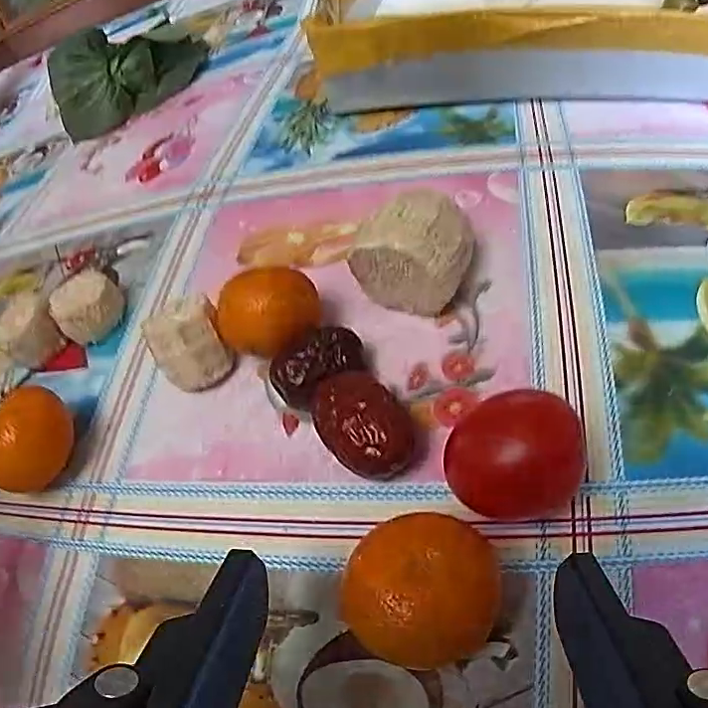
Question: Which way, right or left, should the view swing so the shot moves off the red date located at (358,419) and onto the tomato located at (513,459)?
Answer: Right.

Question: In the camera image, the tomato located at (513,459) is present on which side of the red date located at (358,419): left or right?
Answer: Right.

